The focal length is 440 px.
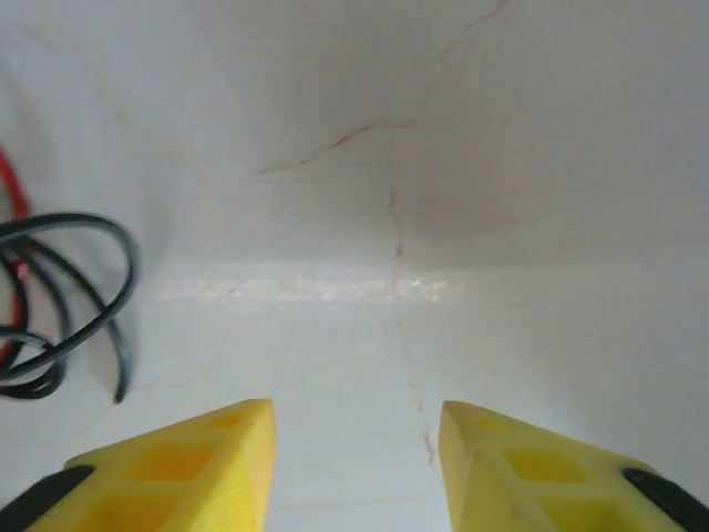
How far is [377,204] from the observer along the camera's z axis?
0.12 m

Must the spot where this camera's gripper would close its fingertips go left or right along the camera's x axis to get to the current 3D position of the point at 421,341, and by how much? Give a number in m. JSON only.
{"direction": "right", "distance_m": 0.020}

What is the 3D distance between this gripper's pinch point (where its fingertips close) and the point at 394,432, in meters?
0.06

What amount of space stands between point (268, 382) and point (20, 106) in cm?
10.4

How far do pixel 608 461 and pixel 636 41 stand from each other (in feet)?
0.30

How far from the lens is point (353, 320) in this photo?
0.437ft

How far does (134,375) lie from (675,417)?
181mm

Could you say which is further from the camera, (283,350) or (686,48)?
(283,350)

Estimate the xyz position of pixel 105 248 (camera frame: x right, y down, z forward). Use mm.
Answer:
(-72, -5, 127)

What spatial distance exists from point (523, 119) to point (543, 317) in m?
0.06

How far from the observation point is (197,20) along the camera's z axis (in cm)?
10.1

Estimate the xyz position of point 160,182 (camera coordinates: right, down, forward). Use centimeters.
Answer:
(-5.2, -2.3, 11.8)

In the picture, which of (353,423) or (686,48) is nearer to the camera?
(686,48)

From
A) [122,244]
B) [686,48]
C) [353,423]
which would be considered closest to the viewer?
[686,48]

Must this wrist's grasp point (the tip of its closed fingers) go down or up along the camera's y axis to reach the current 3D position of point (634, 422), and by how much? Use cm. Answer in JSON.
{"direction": "down", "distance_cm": 1.9}

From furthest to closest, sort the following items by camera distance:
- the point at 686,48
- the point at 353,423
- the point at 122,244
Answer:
the point at 353,423 → the point at 122,244 → the point at 686,48

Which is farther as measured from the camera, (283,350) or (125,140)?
(283,350)

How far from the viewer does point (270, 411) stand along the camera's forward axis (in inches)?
3.55

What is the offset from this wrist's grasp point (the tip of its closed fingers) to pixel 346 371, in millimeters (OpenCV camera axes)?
(-3, 1, 47)

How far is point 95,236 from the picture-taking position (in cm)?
12.5

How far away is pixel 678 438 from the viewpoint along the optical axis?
0.481 ft

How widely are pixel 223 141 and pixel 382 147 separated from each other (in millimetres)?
41

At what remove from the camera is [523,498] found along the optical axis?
5.7 centimetres

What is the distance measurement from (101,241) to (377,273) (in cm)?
8.1

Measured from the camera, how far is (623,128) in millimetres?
107

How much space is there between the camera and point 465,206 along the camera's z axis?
11.7 centimetres

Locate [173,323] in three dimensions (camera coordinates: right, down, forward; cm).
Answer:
(-5.6, 1.8, 13.6)
